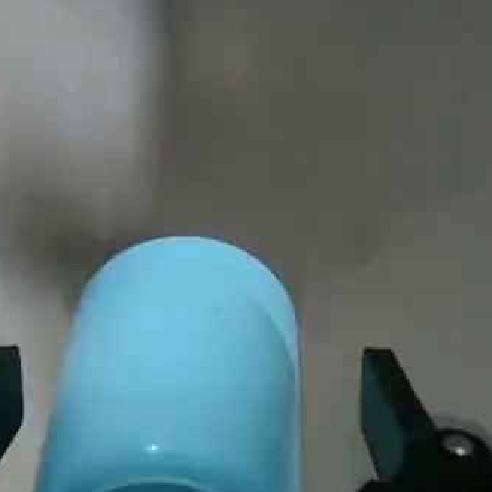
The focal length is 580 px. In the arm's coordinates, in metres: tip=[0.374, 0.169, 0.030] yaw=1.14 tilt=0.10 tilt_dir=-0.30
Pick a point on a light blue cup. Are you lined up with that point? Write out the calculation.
Light blue cup: at (170, 380)
Going straight down, the gripper lands at: (195, 359)
Gap right in the image ≈ -0.004 m
Gap up in the image ≈ 0.013 m (measured parallel to the ground, though from here the point appears below the landing spot)
Image right, in the arm's axes = (cos(yaw), sin(yaw)) = (cos(1.14), sin(1.14)) = (0.418, 0.909)
Image up, in the arm's axes = (-sin(yaw), cos(yaw)) = (-0.909, 0.418)
Move = gap right × image right + gap up × image up = -0.004 × (0.418, 0.909) + 0.013 × (-0.909, 0.418) = (-0.013, 0.002) m
New position = tip + move = (0.374, 0.169) + (-0.013, 0.002) = (0.361, 0.171) m
Length of the move = √((-0.013)² + 0.002²) = 0.013 m
Lined up (within 0.02 m)? 0.013 < 0.02, so yes
